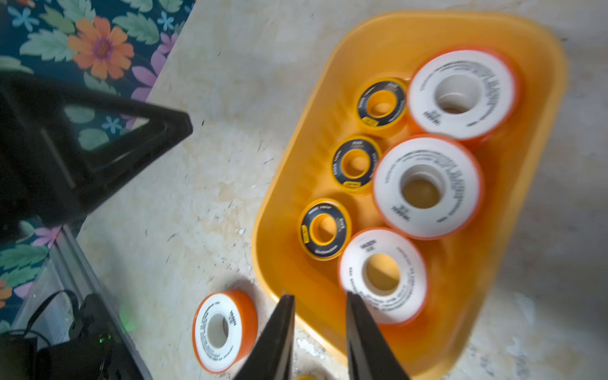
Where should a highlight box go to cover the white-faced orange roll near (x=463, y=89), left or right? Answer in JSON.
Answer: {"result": "right"}
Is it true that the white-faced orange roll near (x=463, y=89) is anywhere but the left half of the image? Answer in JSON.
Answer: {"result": "yes"}
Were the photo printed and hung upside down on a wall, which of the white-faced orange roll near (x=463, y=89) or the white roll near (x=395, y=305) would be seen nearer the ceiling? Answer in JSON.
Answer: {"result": "the white roll"}
